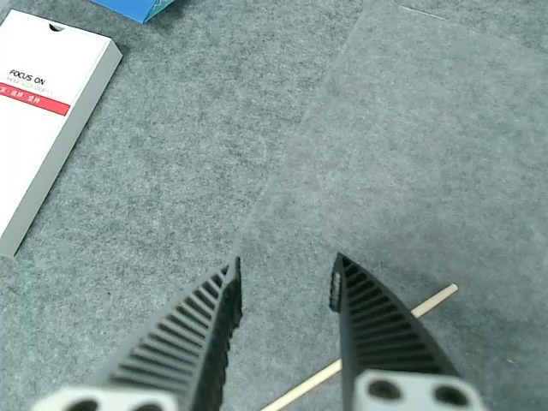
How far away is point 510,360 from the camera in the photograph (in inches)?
9.70

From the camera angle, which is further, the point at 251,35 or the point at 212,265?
the point at 251,35

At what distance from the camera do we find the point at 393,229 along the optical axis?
0.900 feet

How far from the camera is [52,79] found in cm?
30.3

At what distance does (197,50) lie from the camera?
1.079 ft

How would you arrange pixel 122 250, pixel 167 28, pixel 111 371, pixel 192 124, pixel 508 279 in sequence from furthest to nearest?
pixel 167 28, pixel 192 124, pixel 122 250, pixel 508 279, pixel 111 371

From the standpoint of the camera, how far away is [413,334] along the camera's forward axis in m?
0.090

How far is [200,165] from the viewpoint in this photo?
300 millimetres

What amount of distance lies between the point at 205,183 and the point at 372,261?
136 mm

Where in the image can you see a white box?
(43,112)

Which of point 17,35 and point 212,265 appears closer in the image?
point 212,265

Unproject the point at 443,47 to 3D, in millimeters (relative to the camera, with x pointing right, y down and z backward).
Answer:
(137, -127, -312)

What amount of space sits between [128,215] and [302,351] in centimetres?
16.1

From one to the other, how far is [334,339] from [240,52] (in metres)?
0.238

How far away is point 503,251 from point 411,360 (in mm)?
222

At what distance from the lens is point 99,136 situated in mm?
313

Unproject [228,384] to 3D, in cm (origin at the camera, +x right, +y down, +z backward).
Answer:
(-2.9, 11.8, -25.5)

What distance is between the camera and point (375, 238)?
0.274m
